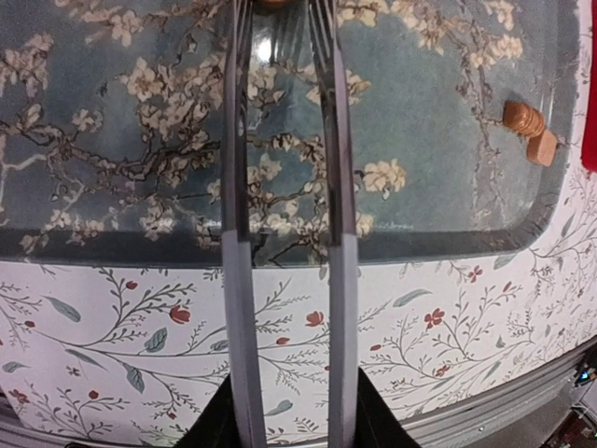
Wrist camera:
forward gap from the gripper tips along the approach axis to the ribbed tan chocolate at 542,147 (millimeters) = 115
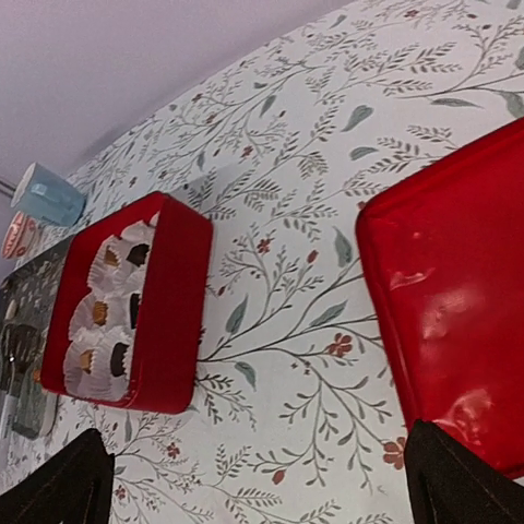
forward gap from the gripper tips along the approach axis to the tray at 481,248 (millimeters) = 108
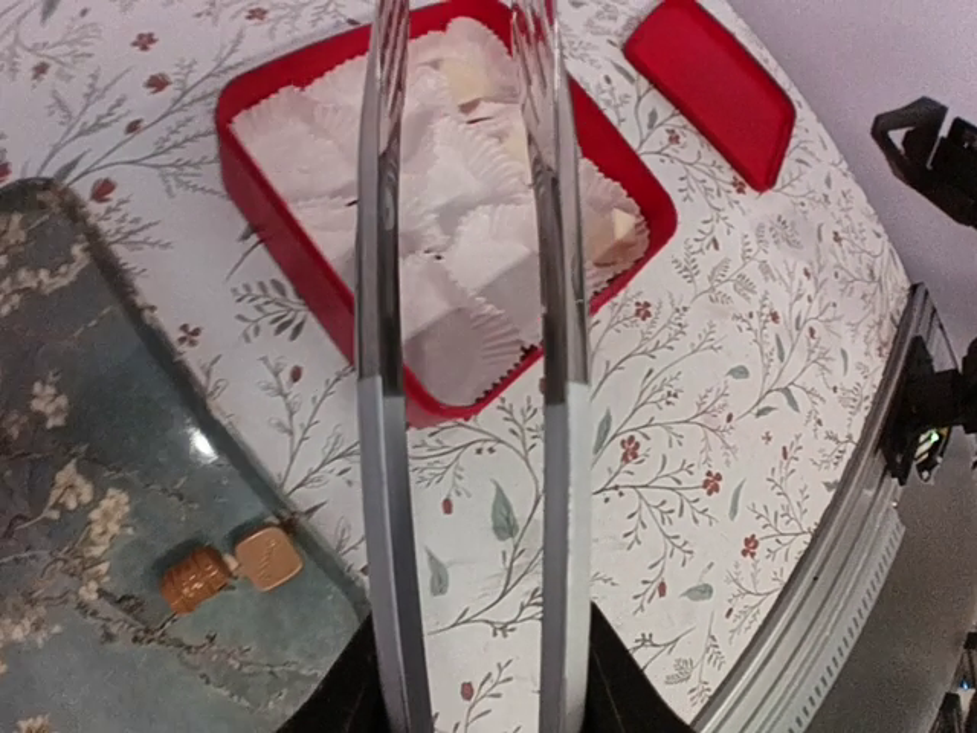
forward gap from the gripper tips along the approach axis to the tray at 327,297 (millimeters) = 134
